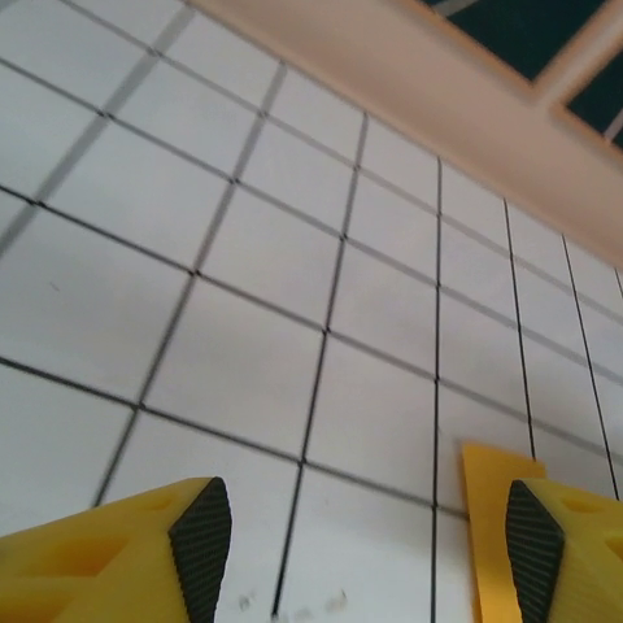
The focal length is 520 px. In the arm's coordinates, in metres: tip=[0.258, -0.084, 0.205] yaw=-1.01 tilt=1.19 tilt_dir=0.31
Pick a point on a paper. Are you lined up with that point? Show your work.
Paper: pixel (487, 518)
Going straight down, the gripper lands at: (131, 619)
Gap right in the image ≈ 0.220 m
Gap up in the image ≈ 0.077 m
Image right, in the arm's axes = (cos(yaw), sin(yaw)) = (cos(-1.01), sin(-1.01)) = (0.532, -0.847)
Image up, in the arm's axes = (-sin(yaw), cos(yaw)) = (0.847, 0.532)
Move = gap right × image right + gap up × image up = 0.220 × (0.532, -0.847) + 0.077 × (0.847, 0.532) = (0.182, -0.145) m
New position = tip + move = (0.258, -0.084) + (0.182, -0.145) = (0.440, -0.229) m
Distance to move = √(0.182² + (-0.145)²) = 0.233 m
Lined up (within 0.02 m)? 0.233 ≥ 0.02, so no
